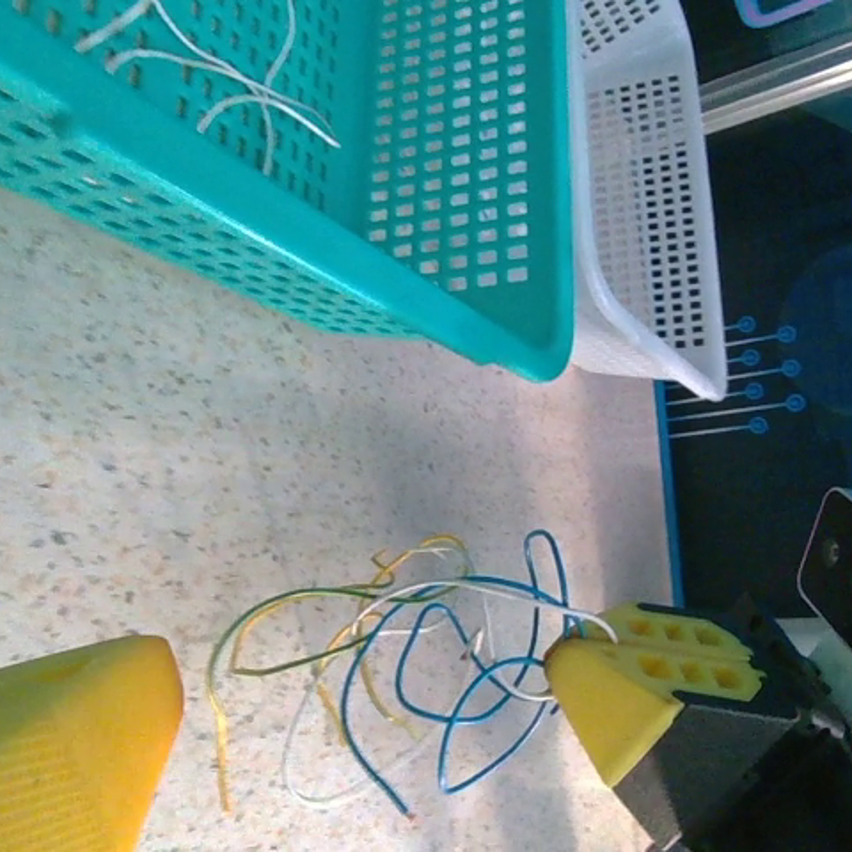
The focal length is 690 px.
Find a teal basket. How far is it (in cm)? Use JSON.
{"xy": [421, 229], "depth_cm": 31.4}
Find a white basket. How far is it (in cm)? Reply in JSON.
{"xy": [648, 300], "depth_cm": 55.8}
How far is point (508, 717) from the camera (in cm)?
40.1
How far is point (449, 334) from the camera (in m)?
0.211
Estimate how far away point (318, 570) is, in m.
0.291
